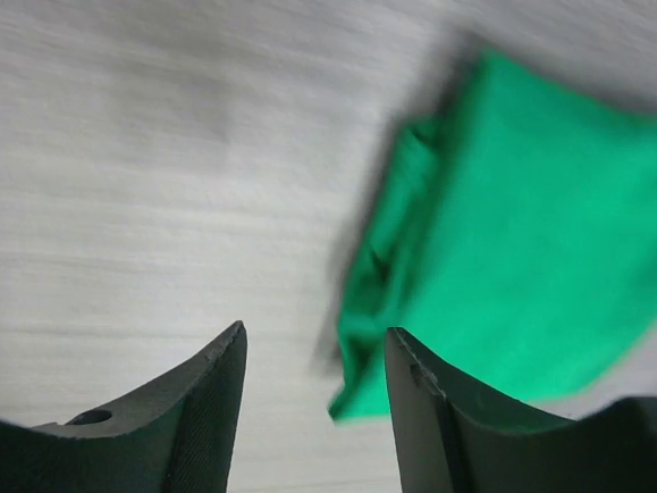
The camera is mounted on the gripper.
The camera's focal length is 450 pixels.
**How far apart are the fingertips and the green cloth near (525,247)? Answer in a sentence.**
The gap from the gripper tips to the green cloth near (525,247) is around 13.3 centimetres.

